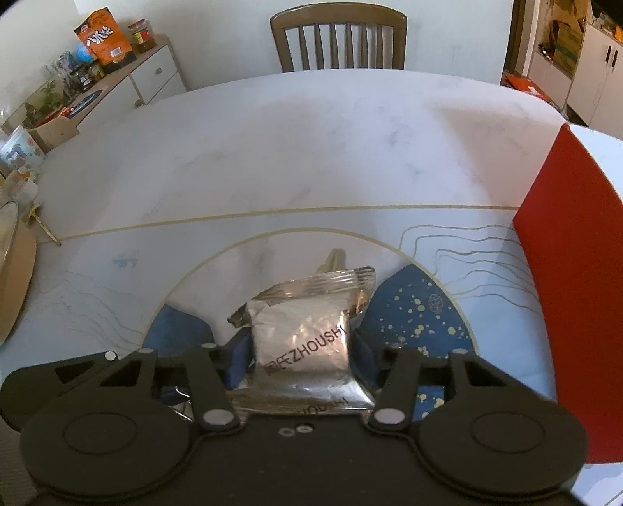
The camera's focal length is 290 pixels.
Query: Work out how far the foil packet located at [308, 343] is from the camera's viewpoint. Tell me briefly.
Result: 4.9in or so.
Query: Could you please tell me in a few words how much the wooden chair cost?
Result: Sorry, the photo can't show that.
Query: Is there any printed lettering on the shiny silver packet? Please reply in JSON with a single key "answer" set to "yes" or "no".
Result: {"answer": "yes"}
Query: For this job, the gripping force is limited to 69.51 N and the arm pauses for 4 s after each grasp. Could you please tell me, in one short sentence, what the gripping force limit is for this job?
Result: The gripping force limit is 69.51 N.
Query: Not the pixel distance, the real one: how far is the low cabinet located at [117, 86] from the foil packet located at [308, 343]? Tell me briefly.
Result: My estimate is 34.6in.
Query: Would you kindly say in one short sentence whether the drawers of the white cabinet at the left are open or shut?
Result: The drawers are shut.
